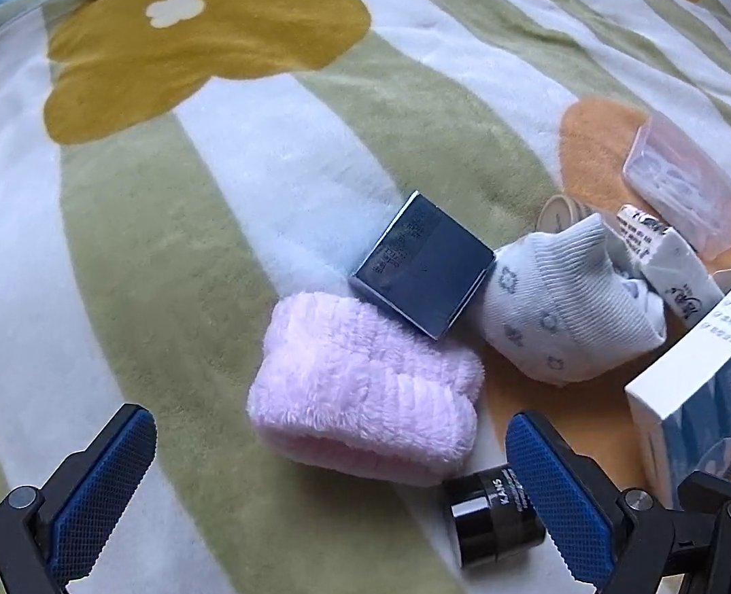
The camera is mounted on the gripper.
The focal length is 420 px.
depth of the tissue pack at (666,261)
Depth: 12.9 cm.
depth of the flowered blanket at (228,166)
Depth: 18.1 cm.
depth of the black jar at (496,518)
Depth: 12.1 cm.
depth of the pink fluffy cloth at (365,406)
Depth: 12.0 cm.
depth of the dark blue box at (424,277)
Depth: 14.1 cm.
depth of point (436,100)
Depth: 19.6 cm.
